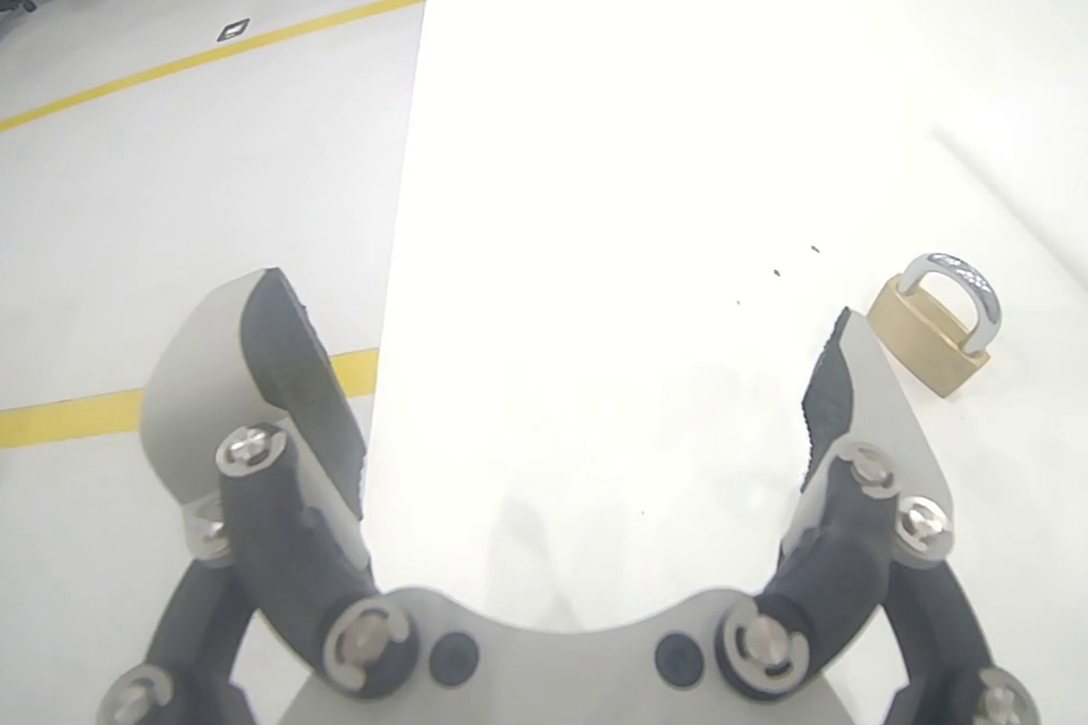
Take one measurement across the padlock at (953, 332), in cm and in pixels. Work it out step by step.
True size ~ 4.4 cm
Endpoints: (900, 274), (984, 365)
Size in pixels = sqrt((984 - 900)**2 + (365 - 274)**2) = 124 px
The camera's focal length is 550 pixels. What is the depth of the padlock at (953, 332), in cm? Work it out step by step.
Distance from the camera = focal length * true size / size in pixels = 550 * 4.4 / 124 = 19.5 cm
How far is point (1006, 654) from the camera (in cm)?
16.9
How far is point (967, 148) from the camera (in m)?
0.274
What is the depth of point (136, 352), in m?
1.257
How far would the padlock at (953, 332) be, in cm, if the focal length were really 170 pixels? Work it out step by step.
Distance from the camera = focal length * true size / size in pixels = 170 * 4.4 / 124 = 6.0 cm
